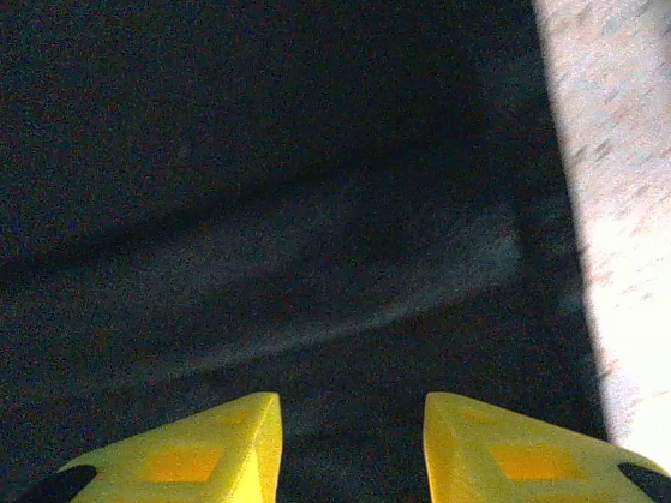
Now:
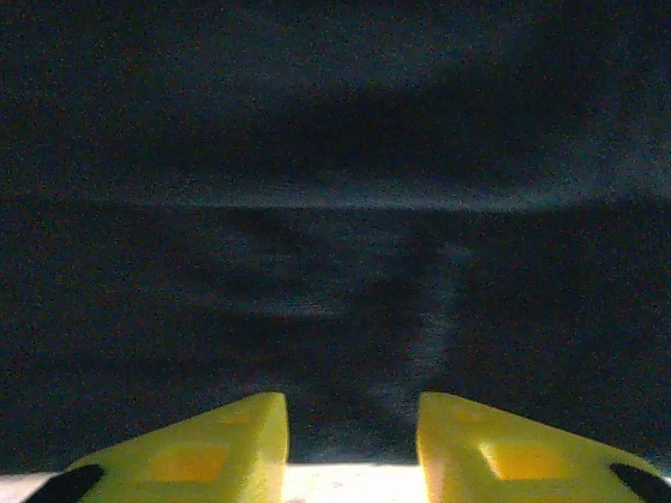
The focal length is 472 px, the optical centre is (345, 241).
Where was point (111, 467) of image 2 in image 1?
on the gripper
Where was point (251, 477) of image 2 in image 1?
on the gripper
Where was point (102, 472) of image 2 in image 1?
on the gripper
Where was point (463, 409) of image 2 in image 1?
on the gripper
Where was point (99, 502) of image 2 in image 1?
on the gripper
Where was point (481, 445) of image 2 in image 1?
on the gripper
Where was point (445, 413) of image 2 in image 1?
on the gripper
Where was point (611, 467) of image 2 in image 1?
on the gripper
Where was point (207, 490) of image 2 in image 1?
on the gripper
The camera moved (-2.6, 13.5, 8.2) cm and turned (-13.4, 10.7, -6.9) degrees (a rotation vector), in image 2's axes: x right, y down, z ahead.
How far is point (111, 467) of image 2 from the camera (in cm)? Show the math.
Match in image 1: it moves with the camera, so can't triangulate
Depth by eye ≈ 6.4 cm
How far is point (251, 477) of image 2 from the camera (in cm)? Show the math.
Match in image 1: it moves with the camera, so can't triangulate
Depth by eye ≈ 6.8 cm
